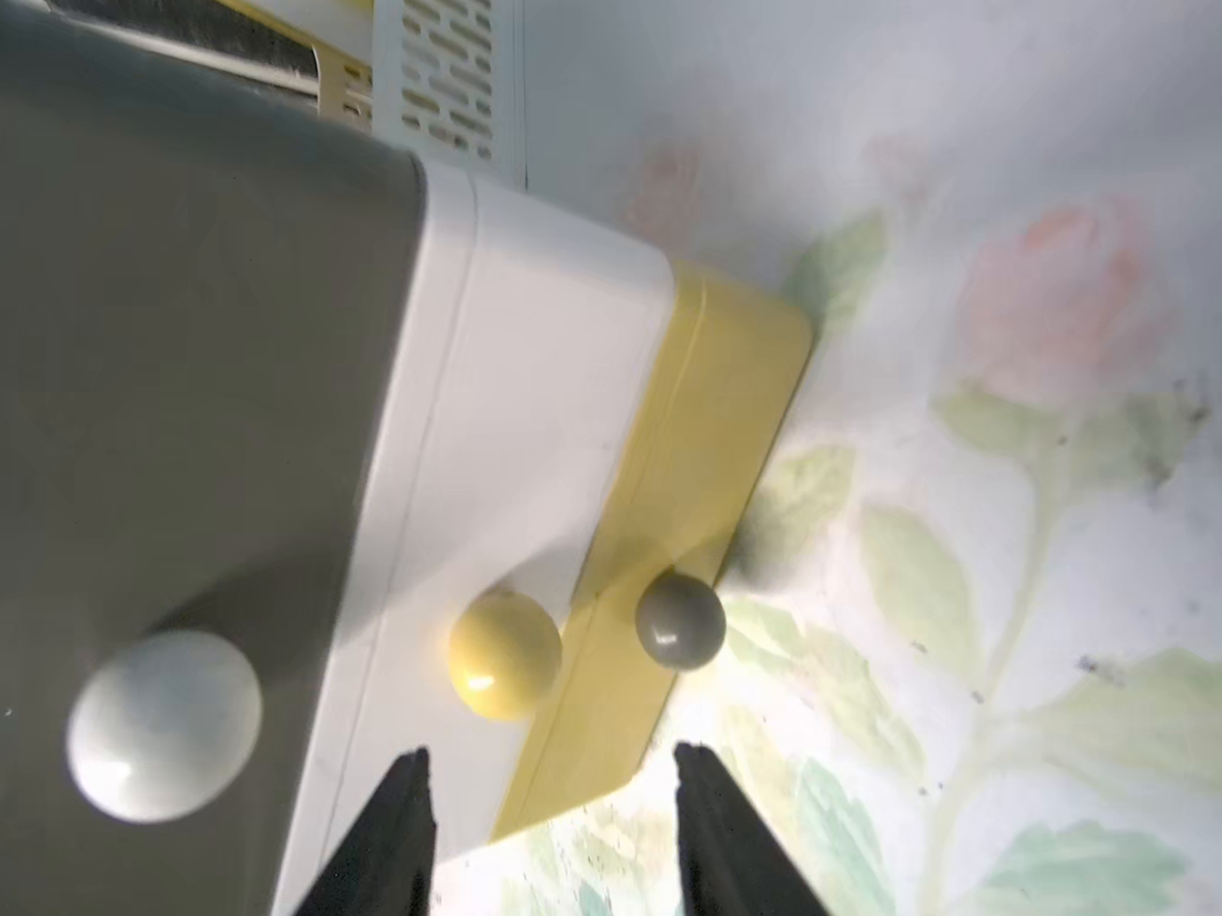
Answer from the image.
If a cursor that belongs on the yellow knob near (504, 655) sat on the white knob near (163, 723) instead, which way would it be off, left or right?
A) left B) right
A
Suppose I flip the picture like a mirror. Where does the white knob near (163, 723) land relative to the grey knob near (682, 623): right or left?
A) left B) right
B
